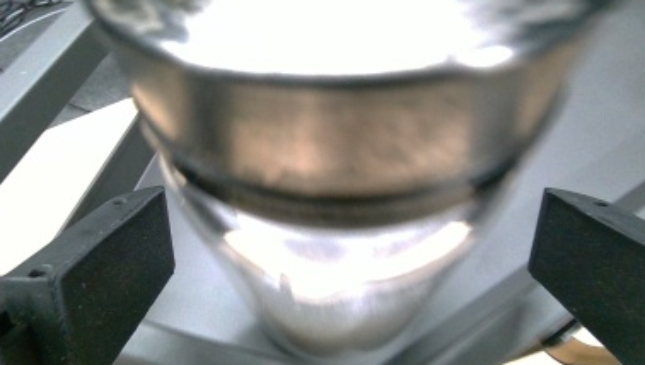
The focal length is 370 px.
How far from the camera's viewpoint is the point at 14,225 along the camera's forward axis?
0.297m

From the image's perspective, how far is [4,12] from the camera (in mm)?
1805

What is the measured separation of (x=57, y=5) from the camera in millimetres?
1845

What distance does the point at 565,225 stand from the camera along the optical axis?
8.7 centimetres

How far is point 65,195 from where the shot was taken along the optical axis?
0.315 metres

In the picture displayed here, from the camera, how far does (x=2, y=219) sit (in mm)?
301

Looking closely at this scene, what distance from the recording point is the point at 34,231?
29.3cm
